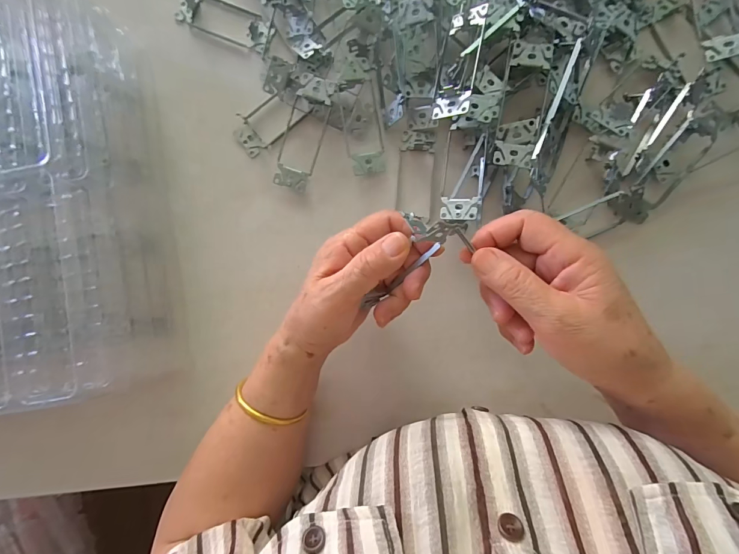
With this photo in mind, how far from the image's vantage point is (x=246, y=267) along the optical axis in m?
0.367

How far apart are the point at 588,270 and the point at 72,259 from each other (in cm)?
38.0

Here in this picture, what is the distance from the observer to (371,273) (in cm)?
23.7

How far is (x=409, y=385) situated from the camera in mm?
362

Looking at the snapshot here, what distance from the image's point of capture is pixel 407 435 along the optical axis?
0.238m

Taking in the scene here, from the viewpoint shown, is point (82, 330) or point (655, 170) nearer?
point (82, 330)

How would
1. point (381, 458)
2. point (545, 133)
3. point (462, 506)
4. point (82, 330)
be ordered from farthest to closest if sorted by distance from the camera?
1. point (545, 133)
2. point (82, 330)
3. point (381, 458)
4. point (462, 506)

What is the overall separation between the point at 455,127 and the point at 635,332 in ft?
0.743

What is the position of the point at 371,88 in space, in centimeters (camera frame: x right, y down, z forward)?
(0.2, -18.3, 34.7)

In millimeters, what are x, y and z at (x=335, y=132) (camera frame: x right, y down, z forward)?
(-34, -141, 349)

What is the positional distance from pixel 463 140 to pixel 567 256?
174 millimetres

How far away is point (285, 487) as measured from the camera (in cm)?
32.9

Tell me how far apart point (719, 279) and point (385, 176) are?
0.337 meters

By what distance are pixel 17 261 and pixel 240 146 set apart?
208 mm

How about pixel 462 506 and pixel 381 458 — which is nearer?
pixel 462 506

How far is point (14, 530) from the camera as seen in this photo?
0.517m

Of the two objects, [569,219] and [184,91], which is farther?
[184,91]

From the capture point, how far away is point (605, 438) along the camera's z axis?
0.215 metres

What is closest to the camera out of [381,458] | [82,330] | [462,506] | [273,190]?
[462,506]

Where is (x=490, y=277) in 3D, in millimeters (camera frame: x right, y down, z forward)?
(80, 0, 237)

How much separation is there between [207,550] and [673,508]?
283 millimetres

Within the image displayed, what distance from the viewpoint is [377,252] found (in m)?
0.237

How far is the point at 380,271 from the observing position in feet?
0.779
